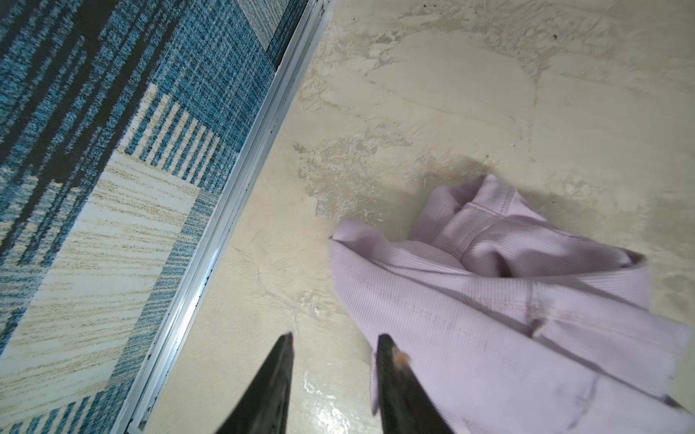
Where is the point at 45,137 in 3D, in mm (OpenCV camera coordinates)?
(-221, -52, 186)

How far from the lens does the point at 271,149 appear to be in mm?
305

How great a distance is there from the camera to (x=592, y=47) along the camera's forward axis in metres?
0.240

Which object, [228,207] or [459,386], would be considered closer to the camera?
[459,386]

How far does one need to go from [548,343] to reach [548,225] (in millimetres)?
88

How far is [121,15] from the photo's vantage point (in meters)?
0.204

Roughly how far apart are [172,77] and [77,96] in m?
0.084

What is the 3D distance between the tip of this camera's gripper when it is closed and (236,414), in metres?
0.041

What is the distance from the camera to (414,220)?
243mm

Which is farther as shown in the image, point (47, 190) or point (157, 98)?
point (157, 98)

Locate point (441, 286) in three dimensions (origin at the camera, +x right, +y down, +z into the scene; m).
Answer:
(0.071, 0.048, 0.162)

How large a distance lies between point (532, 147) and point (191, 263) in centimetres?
43.3

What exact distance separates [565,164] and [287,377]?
282 millimetres

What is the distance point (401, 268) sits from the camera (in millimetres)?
172

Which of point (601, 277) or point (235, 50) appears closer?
point (601, 277)

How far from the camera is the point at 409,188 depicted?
252mm

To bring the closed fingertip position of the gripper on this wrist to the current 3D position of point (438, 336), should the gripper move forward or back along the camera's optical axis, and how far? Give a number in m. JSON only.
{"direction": "forward", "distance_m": 0.060}

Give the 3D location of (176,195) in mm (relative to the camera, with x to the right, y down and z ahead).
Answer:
(-195, -17, 303)

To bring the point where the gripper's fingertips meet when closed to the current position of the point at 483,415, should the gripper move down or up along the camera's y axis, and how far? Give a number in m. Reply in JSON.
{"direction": "down", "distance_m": 0.066}

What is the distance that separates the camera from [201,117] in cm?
30.0

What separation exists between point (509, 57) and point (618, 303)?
0.777 ft

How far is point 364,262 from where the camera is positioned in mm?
182

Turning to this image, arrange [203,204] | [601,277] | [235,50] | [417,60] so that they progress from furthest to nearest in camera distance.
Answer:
[203,204], [235,50], [417,60], [601,277]

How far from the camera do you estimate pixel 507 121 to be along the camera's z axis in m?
0.243

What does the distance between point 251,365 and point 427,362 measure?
0.181 m

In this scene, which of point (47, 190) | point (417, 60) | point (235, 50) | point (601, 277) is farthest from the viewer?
point (235, 50)

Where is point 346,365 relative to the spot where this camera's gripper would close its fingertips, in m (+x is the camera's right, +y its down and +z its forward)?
(0.013, 0.086, 0.134)
